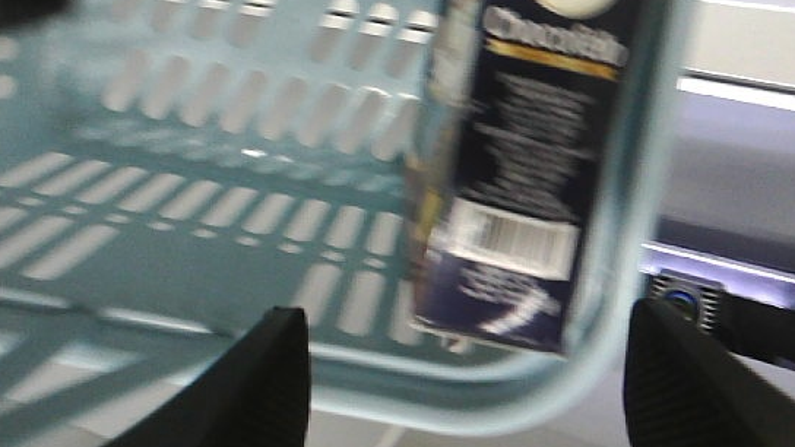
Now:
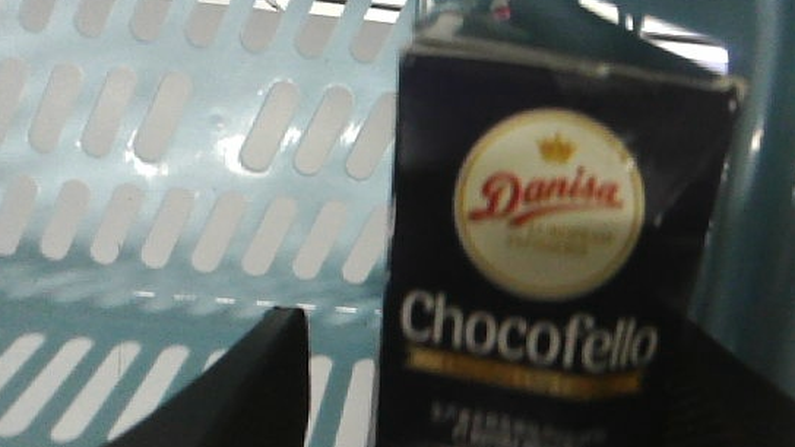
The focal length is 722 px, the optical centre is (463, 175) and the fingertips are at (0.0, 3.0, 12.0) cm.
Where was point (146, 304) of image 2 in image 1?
[253, 166]
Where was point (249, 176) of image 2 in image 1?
[315, 65]
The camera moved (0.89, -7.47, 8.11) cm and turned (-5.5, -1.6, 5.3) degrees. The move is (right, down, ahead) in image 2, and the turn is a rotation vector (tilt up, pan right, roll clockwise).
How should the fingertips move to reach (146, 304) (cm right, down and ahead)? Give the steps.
Match in image 1: (253, 166)
Lens distortion: small
Without the rotation = (253, 166) rotated by (5.5, 1.6, -5.3) degrees = (271, 115)
Parallax in y = 115 - 304 = -189 px
Pixels from centre = 115 - 175 = -60 px
Depth = (focal length * move down - pixels from centre * move ahead) / parallax = (722 * (-7.47) - (-60) * 8.11) / (-189) = (-5393.34 - (-486.6)) / (-189) = -4906.74 / (-189) = 26.0 cm
Right of the camera = (x - centre x) * depth / focal length = (146 - 463) * 26.0 / 722 = -11.4 cm
Down from the camera = (y - centre y) * depth / focal length = (304 - 175) * 26.0 / 722 = 4.6 cm
Offset = (right, down, depth) - fingertips = (-11.4, 4.6, 26.0) - (0.0, 3.0, 12.0) = (-11.4, 1.6, 14.0) cm
Would the fingertips close on that exact spot? no
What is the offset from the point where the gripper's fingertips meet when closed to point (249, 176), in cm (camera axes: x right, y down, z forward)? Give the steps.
Match in image 1: (315, 65)
Lens distortion: small
Without the rotation = (315, 65) rotated by (5.5, 1.6, -5.3) degrees = (320, 7)
Parallax in y = 7 - 176 = -169 px
Pixels from centre = 7 - 175 = -168 px
Depth = (focal length * move down - pixels from centre * move ahead) / parallax = (722 * (-7.47) - (-168) * 8.11) / (-169) = (-5393.34 - (-1362.48)) / (-169) = -4030.86 / (-169) = 23.9 cm
Right of the camera = (x - centre x) * depth / focal length = (249 - 463) * 23.9 / 722 = -7.1 cm
Down from the camera = (y - centre y) * depth / focal length = (176 - 175) * 23.9 / 722 = 0.0 cm
Offset = (right, down, depth) - fingertips = (-7.1, 0.0, 23.9) - (0.0, 3.0, 12.0) = (-7.1, -3.0, 11.9) cm
Would the fingertips close on that exact spot? no
